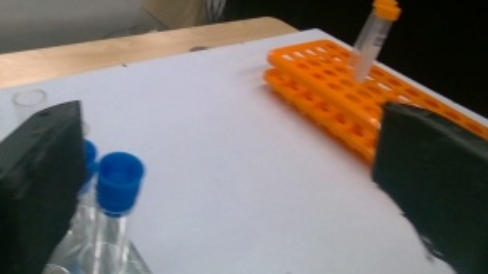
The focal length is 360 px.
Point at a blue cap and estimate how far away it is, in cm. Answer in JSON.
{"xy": [122, 169], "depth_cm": 12.7}
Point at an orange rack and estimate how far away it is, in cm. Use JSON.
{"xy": [308, 77], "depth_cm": 38.8}
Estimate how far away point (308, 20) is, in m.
1.366
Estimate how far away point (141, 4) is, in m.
2.412
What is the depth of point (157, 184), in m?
0.290
